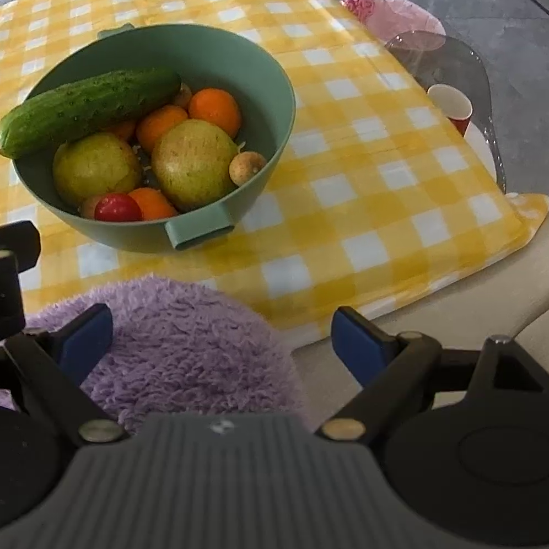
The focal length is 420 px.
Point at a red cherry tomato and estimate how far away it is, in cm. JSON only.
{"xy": [117, 206], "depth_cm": 24.8}
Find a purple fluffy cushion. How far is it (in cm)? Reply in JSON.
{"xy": [188, 348], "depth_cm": 16.8}
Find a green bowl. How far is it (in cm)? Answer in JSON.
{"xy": [209, 57], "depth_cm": 32.9}
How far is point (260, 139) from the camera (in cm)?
31.7
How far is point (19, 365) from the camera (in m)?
0.076
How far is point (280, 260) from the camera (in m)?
0.288
